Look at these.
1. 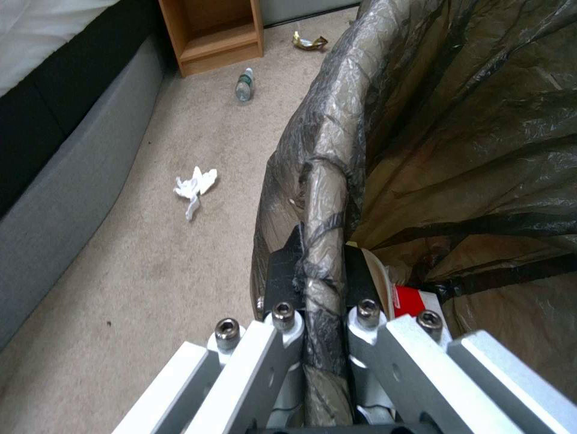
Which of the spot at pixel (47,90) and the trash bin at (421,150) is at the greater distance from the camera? That's the spot at pixel (47,90).
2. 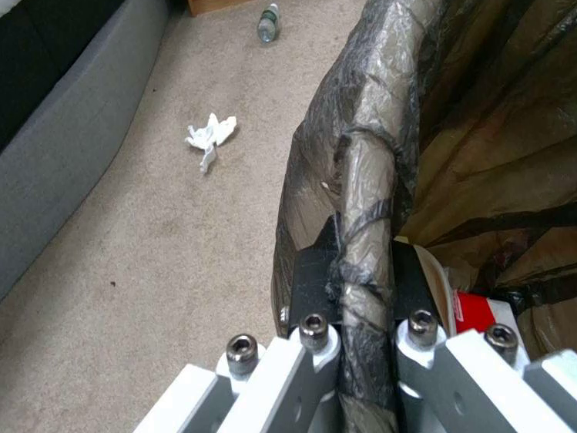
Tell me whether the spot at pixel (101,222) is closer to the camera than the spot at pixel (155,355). no
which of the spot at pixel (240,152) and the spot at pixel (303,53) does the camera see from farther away I think the spot at pixel (303,53).
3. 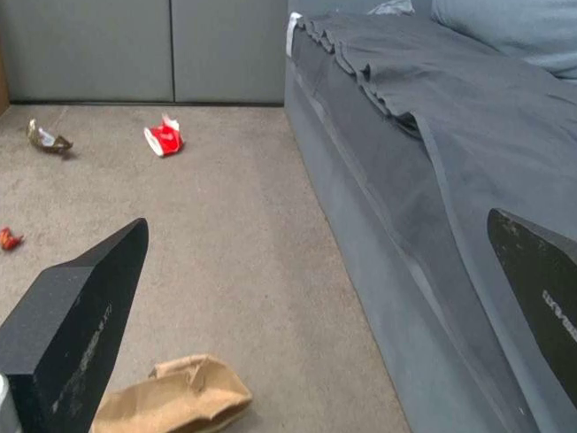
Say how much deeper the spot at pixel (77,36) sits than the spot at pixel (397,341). That's about 67.6 cm.
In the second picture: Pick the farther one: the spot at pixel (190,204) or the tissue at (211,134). The tissue at (211,134) is the farther one.
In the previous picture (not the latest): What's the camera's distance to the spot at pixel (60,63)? I'd say 84.3 cm.
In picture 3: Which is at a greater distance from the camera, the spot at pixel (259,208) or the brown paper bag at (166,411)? The more distant is the spot at pixel (259,208).
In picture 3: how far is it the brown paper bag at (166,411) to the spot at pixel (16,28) Straight line: 112.6 cm.
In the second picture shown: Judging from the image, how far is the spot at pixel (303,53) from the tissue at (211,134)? That's roughly 33.1 cm.
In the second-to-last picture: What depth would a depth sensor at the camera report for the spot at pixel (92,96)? 90.3 cm or so.
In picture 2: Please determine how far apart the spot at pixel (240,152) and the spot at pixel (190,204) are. approx 13.9 cm
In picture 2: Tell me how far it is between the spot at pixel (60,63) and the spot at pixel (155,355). Around 56.1 cm.
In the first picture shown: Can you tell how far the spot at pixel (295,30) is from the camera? The camera is 136.4 cm from the spot at pixel (295,30).
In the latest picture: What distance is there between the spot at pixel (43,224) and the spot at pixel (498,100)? Straight line: 89.3 cm.
